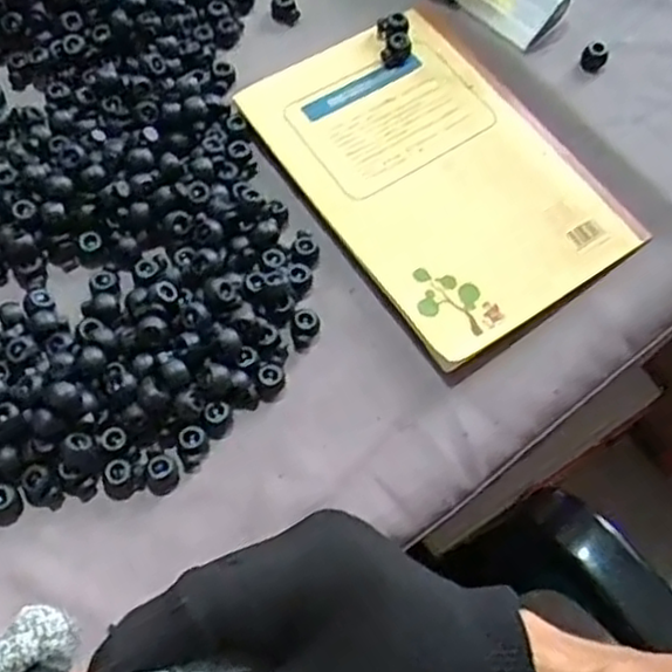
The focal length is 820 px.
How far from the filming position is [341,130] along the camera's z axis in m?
0.478

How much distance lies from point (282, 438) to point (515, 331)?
0.133m

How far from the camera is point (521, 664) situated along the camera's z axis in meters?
0.235

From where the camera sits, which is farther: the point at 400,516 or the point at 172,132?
the point at 172,132

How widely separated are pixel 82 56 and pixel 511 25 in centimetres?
26.0

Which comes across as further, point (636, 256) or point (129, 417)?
point (636, 256)

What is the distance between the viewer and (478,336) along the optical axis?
1.390 feet

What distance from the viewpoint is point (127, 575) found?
364mm

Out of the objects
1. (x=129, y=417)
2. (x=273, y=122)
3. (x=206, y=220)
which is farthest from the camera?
(x=273, y=122)

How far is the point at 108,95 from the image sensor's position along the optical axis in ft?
1.554

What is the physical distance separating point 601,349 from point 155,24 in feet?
1.046

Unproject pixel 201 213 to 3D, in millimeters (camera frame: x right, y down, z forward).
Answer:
(-71, -65, 433)

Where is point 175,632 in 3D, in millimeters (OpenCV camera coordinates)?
(-44, 81, 221)

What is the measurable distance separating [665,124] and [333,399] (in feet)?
0.858

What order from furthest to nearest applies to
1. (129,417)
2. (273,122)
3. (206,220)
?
(273,122), (206,220), (129,417)

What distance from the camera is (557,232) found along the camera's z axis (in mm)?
452

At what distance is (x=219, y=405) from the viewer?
396 millimetres

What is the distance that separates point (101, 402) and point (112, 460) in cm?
2.9

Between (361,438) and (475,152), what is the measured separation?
0.182 metres

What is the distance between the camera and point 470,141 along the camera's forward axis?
1.555 ft

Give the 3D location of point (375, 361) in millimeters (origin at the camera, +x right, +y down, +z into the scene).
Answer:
(20, 13, 424)

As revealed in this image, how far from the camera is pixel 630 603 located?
41.9 centimetres

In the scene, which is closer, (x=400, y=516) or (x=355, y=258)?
(x=400, y=516)
